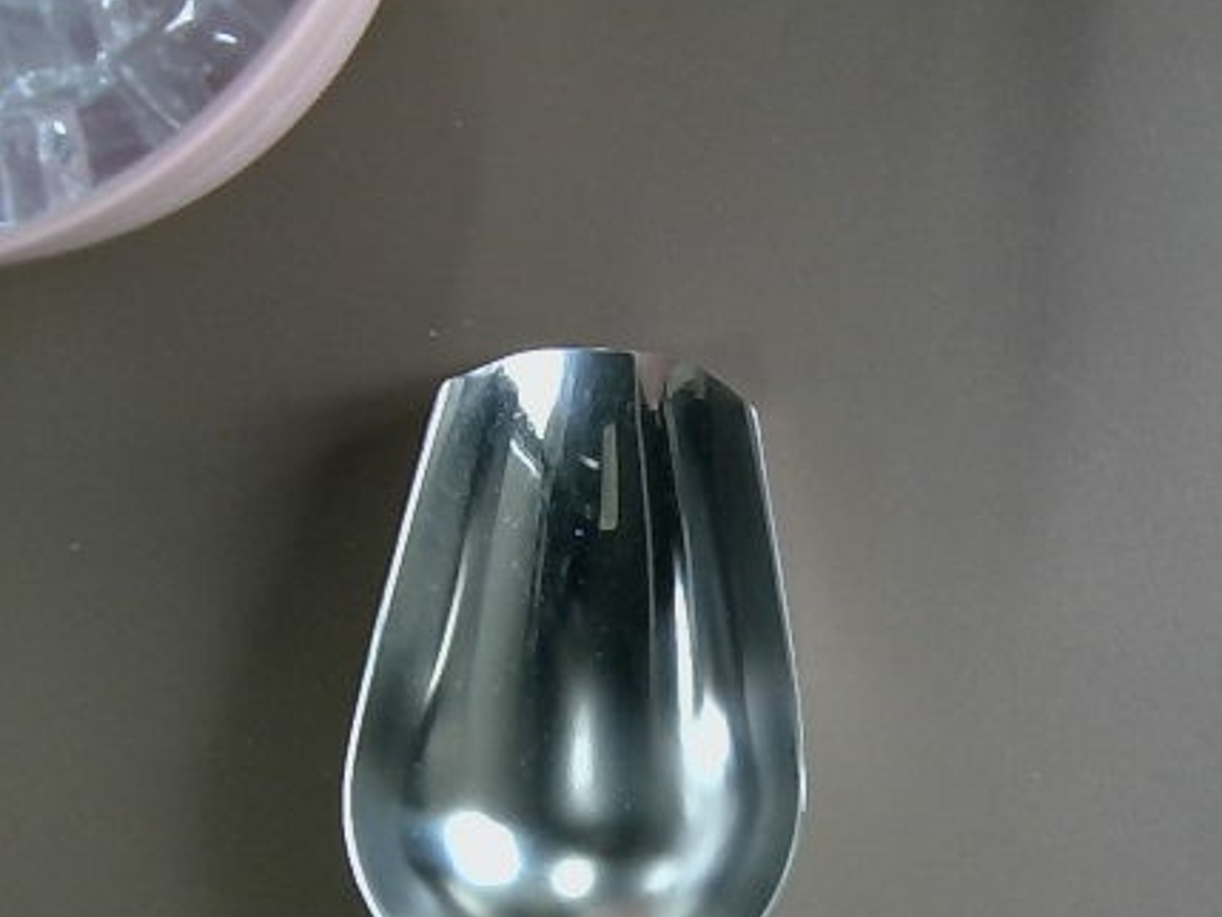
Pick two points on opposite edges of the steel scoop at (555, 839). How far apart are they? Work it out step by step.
Real size ≈ 9.4 cm
Edges: (346, 798), (782, 885)
Size in the image = √((782 - 346)² + (885 - 798)²) = 445 px
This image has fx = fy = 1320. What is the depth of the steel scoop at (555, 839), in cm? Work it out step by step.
Distance = focal length × real size / size in the image = 1320 × 9.4 / 445 = 27.9 cm
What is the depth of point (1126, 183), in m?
0.300
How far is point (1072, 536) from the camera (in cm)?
31.1
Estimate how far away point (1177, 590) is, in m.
0.312
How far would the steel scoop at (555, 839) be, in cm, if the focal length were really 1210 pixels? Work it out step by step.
Distance = focal length × real size / size in the image = 1210 × 9.4 / 445 = 25.6 cm
